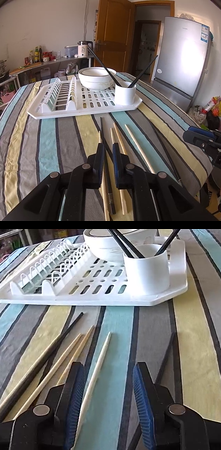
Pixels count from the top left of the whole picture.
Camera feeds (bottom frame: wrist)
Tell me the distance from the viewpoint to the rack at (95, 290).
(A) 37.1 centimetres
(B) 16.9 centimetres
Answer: A
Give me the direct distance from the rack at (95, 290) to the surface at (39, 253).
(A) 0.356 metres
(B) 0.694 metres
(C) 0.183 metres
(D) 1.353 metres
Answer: A
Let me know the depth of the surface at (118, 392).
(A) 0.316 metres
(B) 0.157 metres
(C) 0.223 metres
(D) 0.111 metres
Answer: C
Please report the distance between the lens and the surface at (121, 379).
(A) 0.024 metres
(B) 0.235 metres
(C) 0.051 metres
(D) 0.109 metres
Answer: B
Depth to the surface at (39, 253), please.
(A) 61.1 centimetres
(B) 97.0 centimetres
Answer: A
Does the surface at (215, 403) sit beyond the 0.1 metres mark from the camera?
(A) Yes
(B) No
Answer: A
